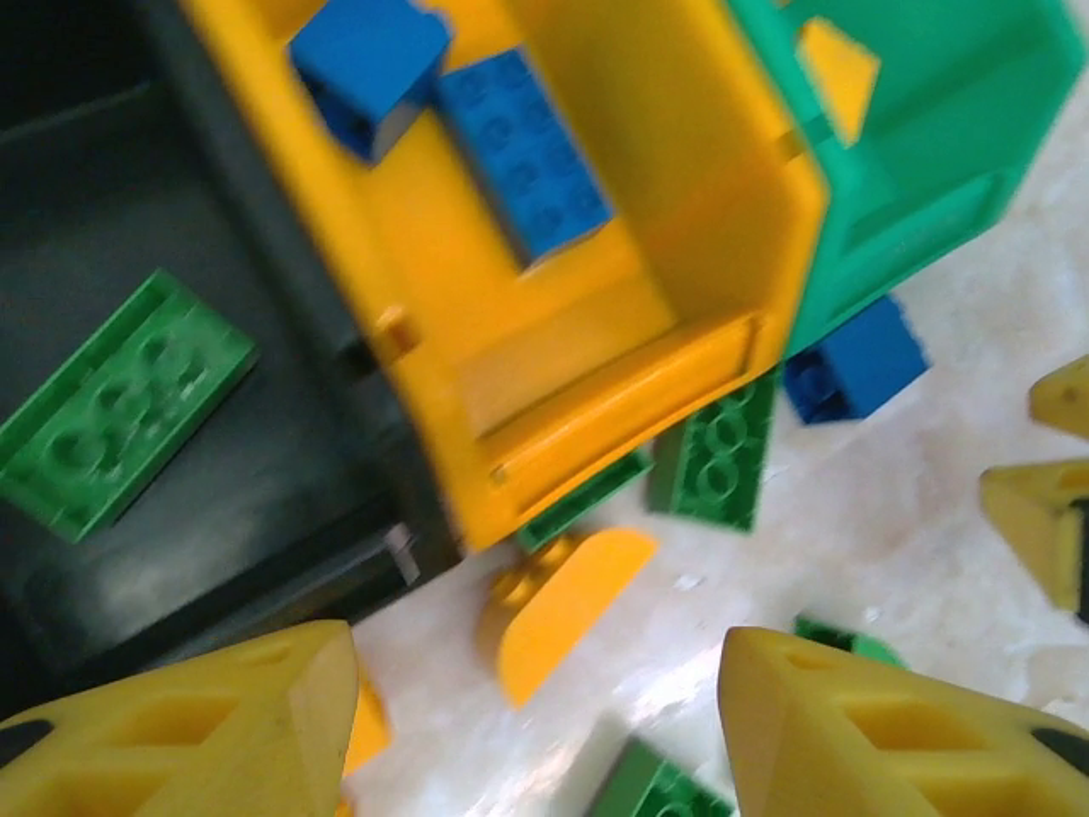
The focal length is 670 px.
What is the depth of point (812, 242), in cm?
18.4
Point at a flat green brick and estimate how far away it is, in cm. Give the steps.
Pixel: (114, 405)
Opposite edges: (64, 363), (170, 458)
Size in the image = sqrt((170 - 64)^2 + (458 - 363)^2) = 142 px
Real size: about 3.5 cm
Depth = focal length * real size / size in the image = 670 * 3.5 / 142 = 16.5 cm
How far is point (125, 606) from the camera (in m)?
0.187
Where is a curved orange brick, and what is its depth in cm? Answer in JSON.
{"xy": [564, 613], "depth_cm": 19.3}
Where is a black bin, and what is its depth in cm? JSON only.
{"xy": [104, 188], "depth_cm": 19.4}
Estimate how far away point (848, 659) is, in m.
0.079
